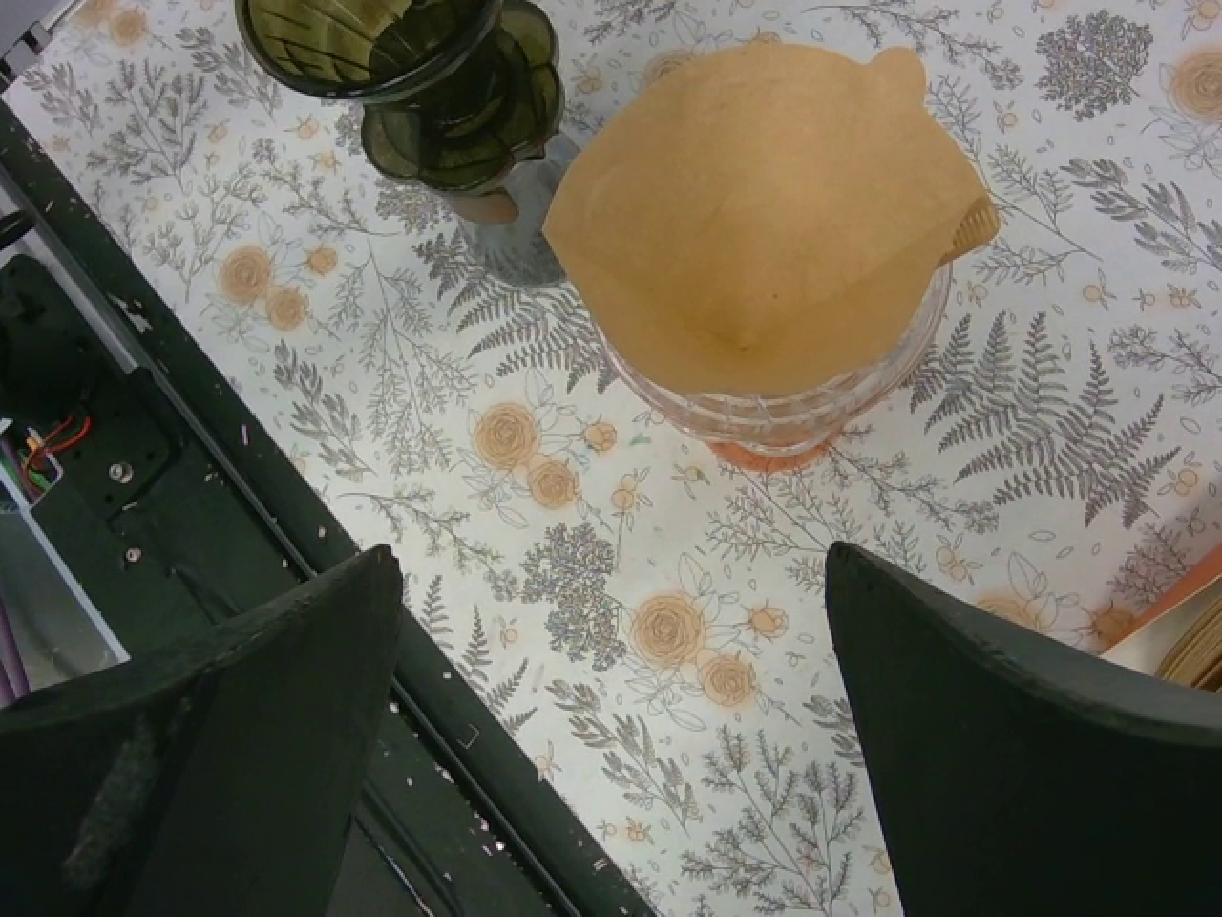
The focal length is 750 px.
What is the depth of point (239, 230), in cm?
49.7
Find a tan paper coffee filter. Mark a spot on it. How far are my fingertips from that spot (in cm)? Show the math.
Where the fingertips would meet: at (609, 564), depth ≈ 14.9 cm
Tan paper coffee filter: at (757, 220), depth ≈ 24.6 cm
Ahead = object depth - fingertip depth = 24.6 - 14.9 = 9.7 cm
Right of the fingertips ≈ 4.7 cm
Down from the fingertips ≈ -10.0 cm
Straight-line distance = sqrt(ahead^2 + right^2 + down^2) = sqrt(9.7^2 + 4.7^2 + (-10.0)^2) = 14.7 cm
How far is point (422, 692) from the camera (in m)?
0.444
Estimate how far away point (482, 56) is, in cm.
29.9
